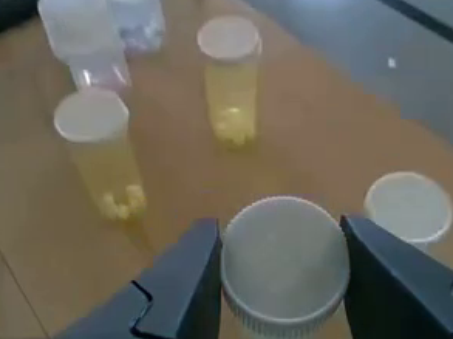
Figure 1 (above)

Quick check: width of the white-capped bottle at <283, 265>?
~2.6 cm

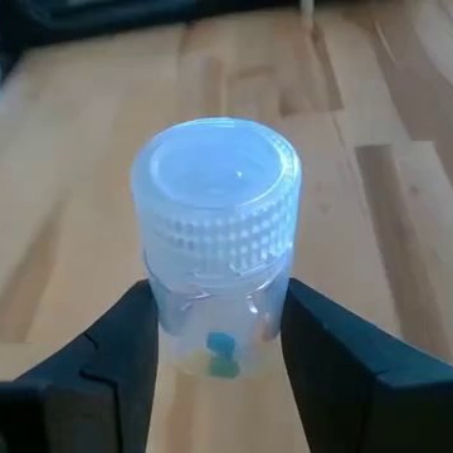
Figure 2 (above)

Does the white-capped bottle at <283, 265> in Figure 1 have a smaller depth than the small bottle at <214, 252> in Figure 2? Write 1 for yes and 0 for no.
0

